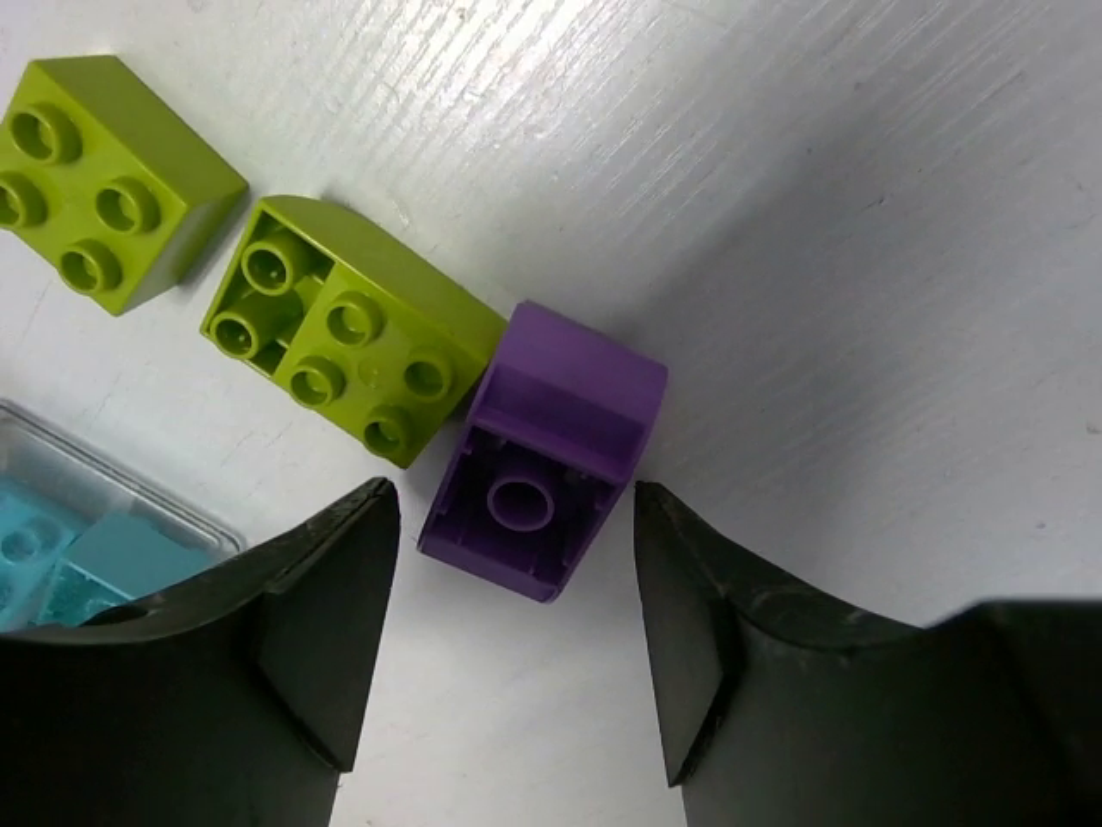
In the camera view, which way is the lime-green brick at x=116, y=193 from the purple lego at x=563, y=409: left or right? Left.
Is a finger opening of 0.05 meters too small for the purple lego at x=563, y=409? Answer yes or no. No.
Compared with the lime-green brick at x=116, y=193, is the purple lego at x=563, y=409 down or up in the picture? Down.
